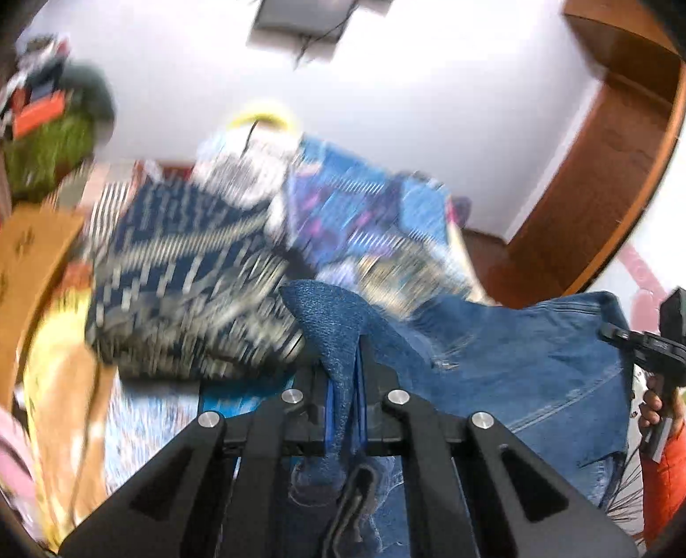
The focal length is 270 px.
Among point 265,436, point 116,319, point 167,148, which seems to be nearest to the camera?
point 265,436

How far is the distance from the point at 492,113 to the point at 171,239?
5.840ft

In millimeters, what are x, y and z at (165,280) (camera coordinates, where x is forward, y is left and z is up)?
(202, 157, -2)

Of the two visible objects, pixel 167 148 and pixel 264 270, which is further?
pixel 167 148

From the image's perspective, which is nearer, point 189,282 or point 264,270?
point 189,282

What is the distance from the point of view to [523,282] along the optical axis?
1.843 m

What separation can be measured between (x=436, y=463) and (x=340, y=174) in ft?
2.260

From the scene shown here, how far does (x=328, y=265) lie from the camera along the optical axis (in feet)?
1.385

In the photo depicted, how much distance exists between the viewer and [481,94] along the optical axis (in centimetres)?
115.4

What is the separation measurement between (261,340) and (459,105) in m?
1.604

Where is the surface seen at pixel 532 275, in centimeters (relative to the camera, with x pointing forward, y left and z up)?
(179.9, -151.9, 2.7)

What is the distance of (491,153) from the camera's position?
147.9 centimetres

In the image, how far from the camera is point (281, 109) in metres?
1.110

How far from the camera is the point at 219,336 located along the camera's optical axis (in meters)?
0.210

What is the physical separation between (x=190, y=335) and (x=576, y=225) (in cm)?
222.6

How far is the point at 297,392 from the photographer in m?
0.080

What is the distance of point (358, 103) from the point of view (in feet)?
3.805
